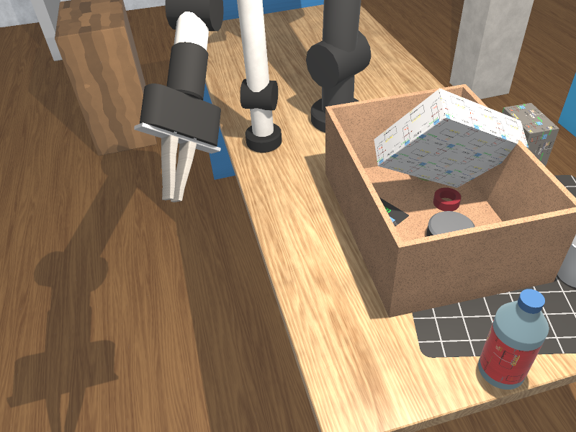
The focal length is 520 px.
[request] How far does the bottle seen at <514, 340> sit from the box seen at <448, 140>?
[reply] The direct distance between the box seen at <448, 140> and the bottle seen at <514, 340> works out to 36 cm.
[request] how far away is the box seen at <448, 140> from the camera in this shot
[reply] The box seen at <448, 140> has a depth from the camera of 89 cm.
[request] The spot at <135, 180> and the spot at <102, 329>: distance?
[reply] The spot at <135, 180> and the spot at <102, 329> sit about 78 cm from each other.
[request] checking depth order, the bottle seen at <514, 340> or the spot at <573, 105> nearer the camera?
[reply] Between the spot at <573, 105> and the bottle seen at <514, 340>, the nearer to the camera turns out to be the bottle seen at <514, 340>.
